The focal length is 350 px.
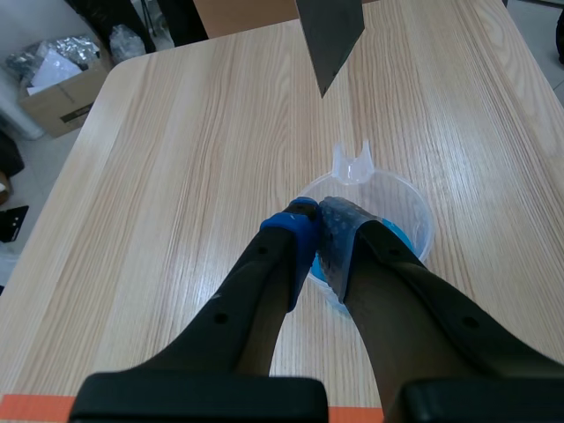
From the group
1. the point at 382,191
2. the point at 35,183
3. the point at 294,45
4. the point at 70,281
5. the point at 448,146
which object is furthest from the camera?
the point at 35,183

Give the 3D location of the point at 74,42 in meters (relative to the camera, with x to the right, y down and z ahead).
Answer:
(-1.168, -0.973, 1.903)

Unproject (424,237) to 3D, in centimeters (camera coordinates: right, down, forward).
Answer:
(8.8, 1.3, 21.8)

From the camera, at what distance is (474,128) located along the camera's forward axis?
1.141 feet

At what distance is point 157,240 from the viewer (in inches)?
14.63

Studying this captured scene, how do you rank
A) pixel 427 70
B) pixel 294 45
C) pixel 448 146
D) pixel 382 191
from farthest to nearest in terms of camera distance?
pixel 294 45 → pixel 427 70 → pixel 448 146 → pixel 382 191

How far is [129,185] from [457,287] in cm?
37.7

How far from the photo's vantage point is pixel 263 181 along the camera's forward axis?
0.38 meters

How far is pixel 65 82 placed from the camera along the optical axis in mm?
1768

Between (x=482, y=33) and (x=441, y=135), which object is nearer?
(x=441, y=135)

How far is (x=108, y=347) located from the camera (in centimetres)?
31.6

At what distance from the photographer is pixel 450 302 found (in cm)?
6.0

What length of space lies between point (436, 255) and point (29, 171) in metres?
2.16

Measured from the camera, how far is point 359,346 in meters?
0.26

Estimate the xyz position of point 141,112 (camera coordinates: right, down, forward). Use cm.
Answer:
(-21.3, -15.7, 51.2)

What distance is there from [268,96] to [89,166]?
0.26 m

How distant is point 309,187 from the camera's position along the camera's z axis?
0.25 m

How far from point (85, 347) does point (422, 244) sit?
31.2cm

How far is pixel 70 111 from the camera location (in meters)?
1.88

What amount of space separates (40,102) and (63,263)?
186.6 centimetres

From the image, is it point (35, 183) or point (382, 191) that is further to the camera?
point (35, 183)

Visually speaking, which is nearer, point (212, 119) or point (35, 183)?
point (212, 119)

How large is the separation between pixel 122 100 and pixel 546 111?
0.56m
